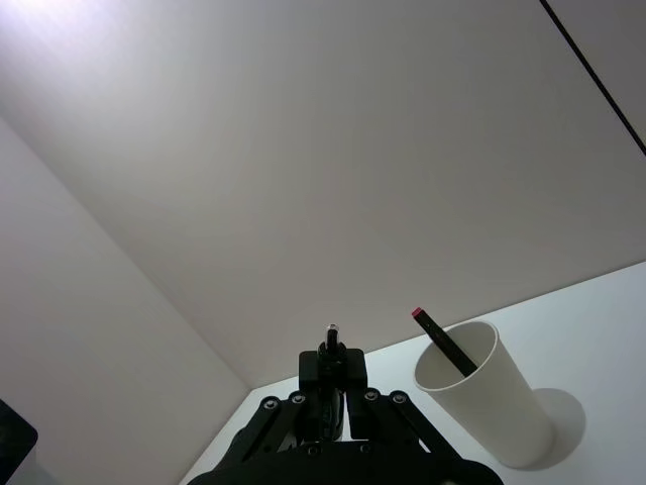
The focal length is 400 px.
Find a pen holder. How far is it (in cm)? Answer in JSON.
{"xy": [492, 403], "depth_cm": 32.5}
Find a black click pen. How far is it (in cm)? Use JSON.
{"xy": [438, 335], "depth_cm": 38.8}
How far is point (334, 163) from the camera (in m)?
0.58
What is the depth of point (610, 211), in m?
0.45
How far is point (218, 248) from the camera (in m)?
0.79
